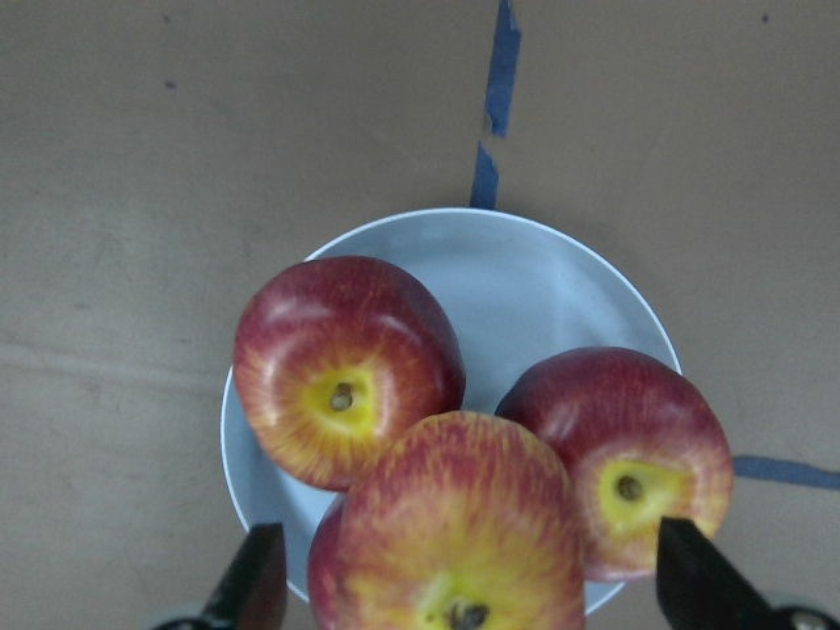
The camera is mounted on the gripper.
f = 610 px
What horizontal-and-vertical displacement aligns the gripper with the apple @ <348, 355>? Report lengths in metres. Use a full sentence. Aligning the claw with the apple @ <348, 355> in the gripper's frame takes 0.034 m left and 0.044 m up.
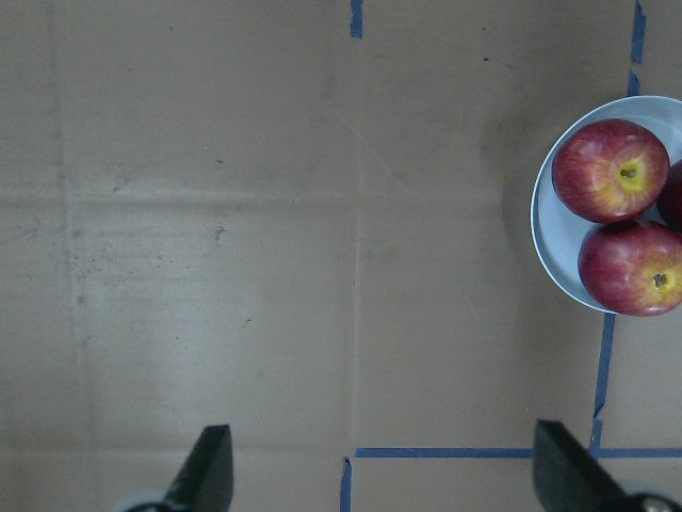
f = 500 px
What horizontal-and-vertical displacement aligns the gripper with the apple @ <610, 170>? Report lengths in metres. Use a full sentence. Aligning the claw with the apple @ <610, 170> in the gripper's frame takes 0.179 m right and 0.100 m up.
